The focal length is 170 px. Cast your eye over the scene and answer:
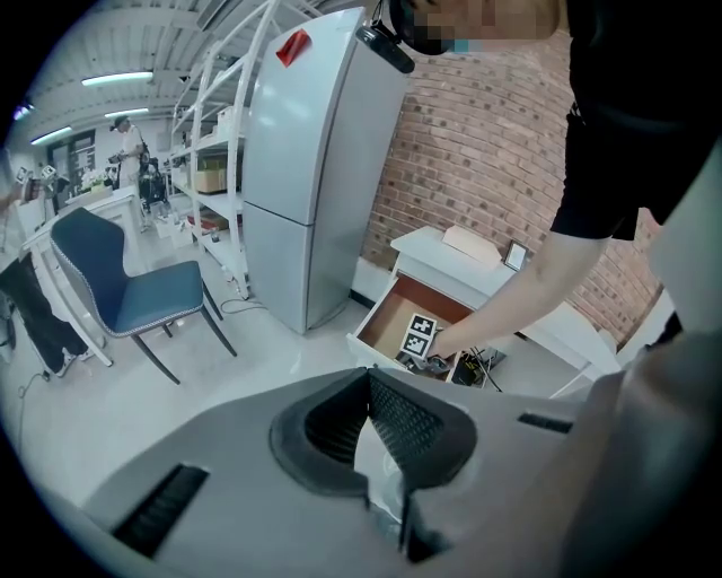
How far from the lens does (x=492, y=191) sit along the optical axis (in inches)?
27.08

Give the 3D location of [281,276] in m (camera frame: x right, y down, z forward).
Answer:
(-0.402, -0.050, 0.792)

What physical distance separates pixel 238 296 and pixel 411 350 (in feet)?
3.968

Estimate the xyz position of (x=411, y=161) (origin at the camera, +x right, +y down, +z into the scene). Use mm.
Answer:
(272, -703, 822)

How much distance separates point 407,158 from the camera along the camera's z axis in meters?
0.821

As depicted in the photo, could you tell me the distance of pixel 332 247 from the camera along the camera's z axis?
2.689 feet

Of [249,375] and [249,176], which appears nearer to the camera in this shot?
[249,176]

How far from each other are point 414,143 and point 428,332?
3.241 ft

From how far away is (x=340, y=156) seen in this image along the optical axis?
0.545 m

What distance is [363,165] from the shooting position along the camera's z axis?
0.693 metres

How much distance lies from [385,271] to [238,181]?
4.941 feet

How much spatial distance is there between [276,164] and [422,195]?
754 mm

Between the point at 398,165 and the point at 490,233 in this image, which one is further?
the point at 398,165

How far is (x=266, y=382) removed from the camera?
710 millimetres

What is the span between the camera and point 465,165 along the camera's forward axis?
0.699 m

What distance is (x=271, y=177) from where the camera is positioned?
0.568 metres

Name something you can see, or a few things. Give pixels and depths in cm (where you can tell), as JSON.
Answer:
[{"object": "blue chair", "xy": [123, 294]}, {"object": "drawer", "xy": [389, 322], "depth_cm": 59.9}, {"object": "tall grey fridge", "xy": [306, 168], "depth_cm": 48.7}]

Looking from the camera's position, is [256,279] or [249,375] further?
[256,279]
